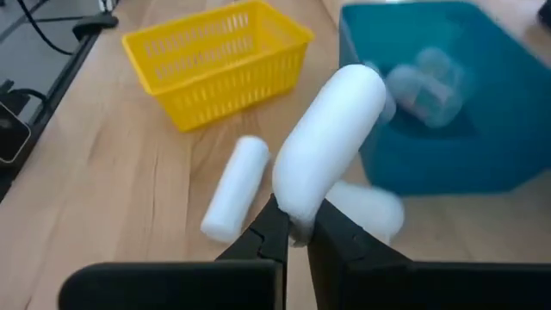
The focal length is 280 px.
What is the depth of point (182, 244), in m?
0.19
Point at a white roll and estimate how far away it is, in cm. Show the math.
Pixel: (242, 176)
Edges: (216, 239), (258, 138)
Span in pixels = √((258 − 216)² + (239 − 138)²) = 109 px
Actual span ≈ 8.2 cm
Distance from the camera = focal length × actual span ÷ span in pixels = 280 × 8.2 ÷ 109 = 21.1 cm
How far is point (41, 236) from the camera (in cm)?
20.2
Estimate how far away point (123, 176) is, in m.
0.23
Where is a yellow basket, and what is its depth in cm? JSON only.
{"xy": [217, 59], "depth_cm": 32.4}
